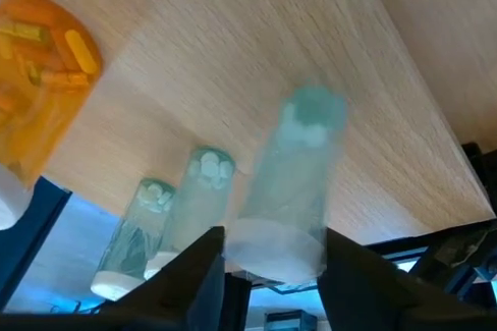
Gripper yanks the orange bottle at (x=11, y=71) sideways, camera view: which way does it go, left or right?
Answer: Right
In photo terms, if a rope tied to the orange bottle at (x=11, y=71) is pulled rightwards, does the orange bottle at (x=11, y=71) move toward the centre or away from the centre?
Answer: Toward the centre
